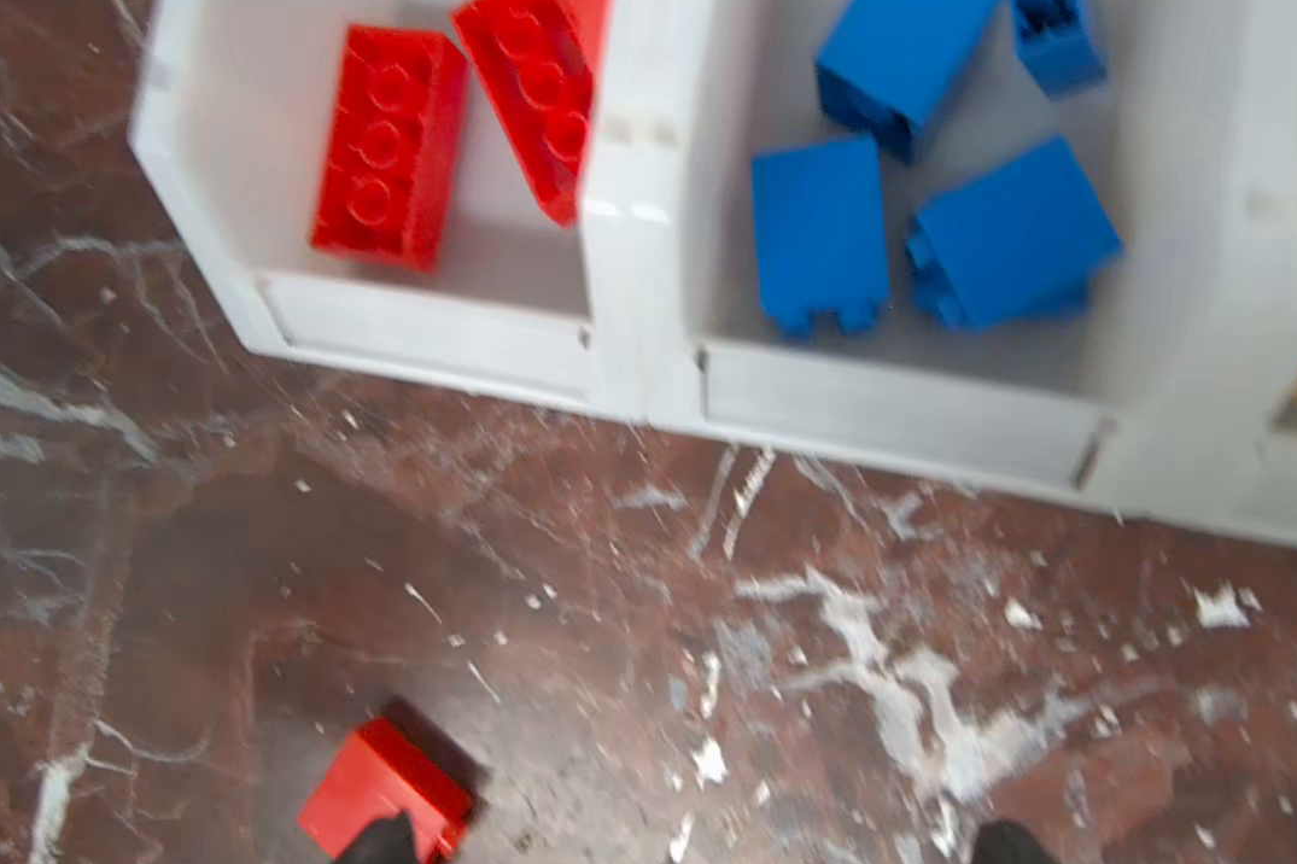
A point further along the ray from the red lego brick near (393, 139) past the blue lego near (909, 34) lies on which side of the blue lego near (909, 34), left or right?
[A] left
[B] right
[B] right
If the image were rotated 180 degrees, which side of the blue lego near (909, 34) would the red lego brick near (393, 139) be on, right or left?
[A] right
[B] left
[A] right
